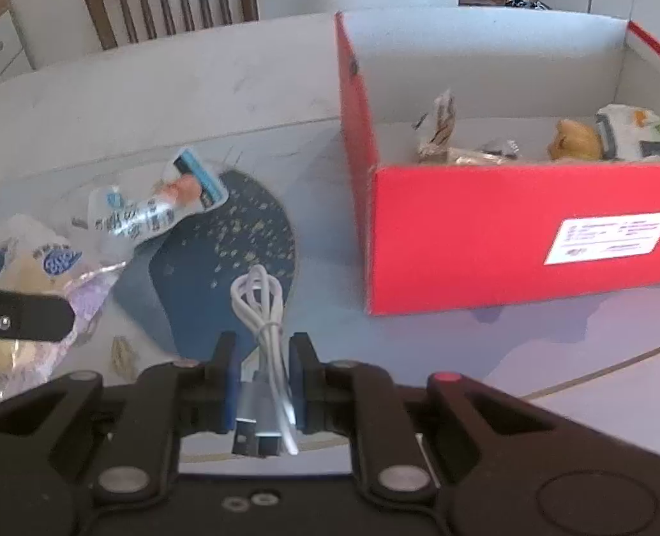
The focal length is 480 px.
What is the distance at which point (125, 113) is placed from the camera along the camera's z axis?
0.47m

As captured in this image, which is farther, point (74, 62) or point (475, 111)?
point (74, 62)

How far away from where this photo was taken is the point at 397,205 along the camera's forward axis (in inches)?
8.42

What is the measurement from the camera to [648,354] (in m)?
0.25

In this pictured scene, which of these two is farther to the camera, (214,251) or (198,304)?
(214,251)

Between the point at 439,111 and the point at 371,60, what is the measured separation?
81mm

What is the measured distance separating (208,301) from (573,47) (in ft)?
1.24

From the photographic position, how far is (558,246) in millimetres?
239

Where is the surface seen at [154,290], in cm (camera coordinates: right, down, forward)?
(-11.7, 1.6, 30.5)

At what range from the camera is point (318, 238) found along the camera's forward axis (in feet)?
1.08

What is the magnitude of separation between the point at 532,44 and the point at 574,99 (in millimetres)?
79

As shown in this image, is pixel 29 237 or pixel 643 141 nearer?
pixel 29 237

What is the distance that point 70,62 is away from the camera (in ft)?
1.92

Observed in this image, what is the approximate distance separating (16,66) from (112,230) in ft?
3.72

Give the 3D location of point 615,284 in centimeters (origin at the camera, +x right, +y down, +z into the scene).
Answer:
(19.0, 1.4, 27.5)

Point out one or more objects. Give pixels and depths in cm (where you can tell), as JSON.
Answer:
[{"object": "coiled white USB cable", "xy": [260, 314]}, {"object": "red cardboard box", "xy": [530, 229], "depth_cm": 22.9}, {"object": "metal plug", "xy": [255, 425], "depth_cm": 11.5}]

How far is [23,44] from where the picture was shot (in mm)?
1063

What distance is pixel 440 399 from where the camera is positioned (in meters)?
0.09
